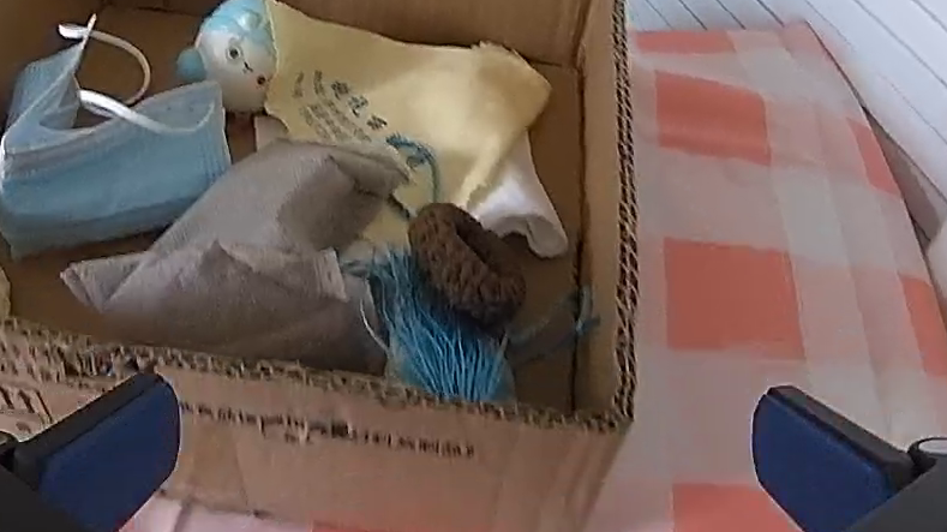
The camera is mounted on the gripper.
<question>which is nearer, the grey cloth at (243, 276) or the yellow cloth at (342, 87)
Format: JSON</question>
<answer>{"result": "grey cloth"}</answer>
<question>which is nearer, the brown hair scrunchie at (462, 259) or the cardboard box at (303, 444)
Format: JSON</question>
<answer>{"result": "cardboard box"}</answer>
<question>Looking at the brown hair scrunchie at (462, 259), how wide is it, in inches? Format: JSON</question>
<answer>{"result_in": 1.7}</answer>
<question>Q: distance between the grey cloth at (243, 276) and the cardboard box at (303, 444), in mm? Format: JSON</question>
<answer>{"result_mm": 52}</answer>
